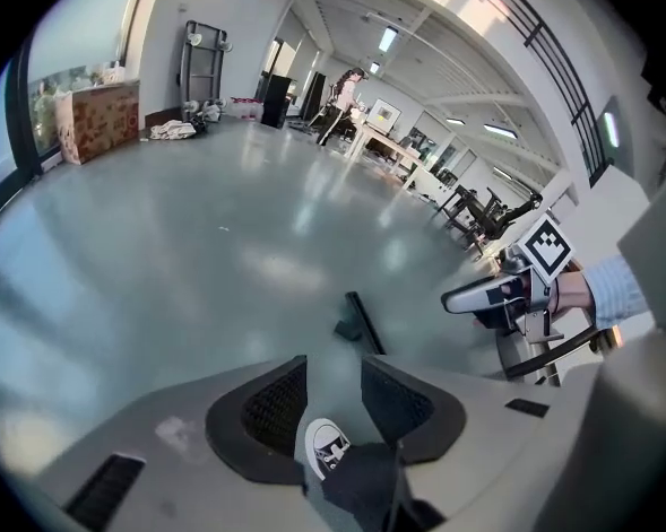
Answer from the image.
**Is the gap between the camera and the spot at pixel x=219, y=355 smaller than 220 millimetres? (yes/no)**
no

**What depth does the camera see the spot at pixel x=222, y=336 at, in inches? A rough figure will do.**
14

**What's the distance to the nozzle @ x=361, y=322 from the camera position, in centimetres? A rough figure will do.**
52

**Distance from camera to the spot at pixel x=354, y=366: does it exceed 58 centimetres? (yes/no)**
no

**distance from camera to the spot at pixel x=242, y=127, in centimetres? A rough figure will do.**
149

